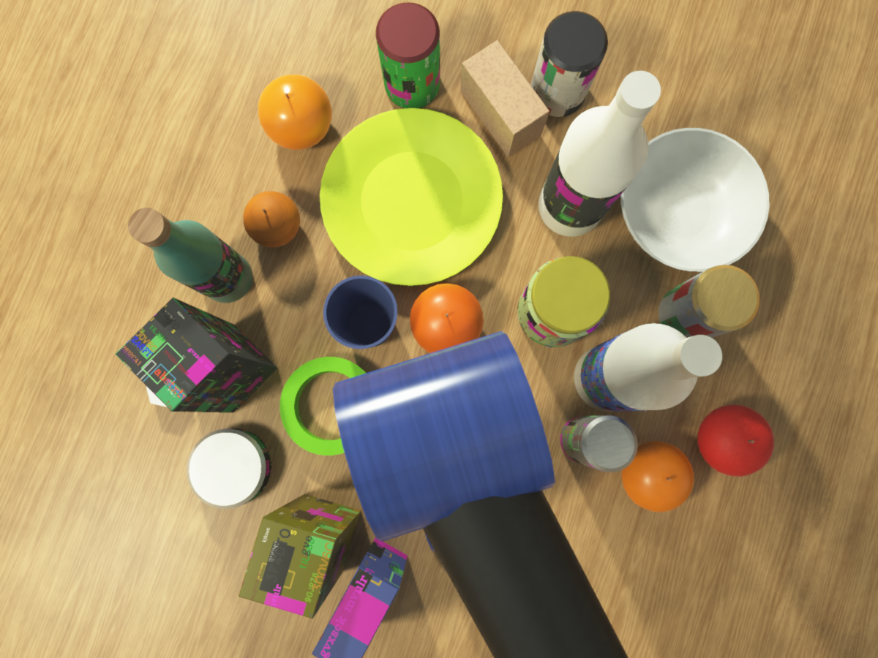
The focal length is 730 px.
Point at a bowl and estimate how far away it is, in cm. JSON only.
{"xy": [696, 200], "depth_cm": 84.5}
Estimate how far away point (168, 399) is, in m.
0.634
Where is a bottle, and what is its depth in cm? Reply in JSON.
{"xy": [192, 255], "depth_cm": 67.6}
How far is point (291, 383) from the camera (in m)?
0.802
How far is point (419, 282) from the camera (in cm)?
81.5
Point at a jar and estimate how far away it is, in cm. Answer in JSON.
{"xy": [563, 301], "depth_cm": 71.4}
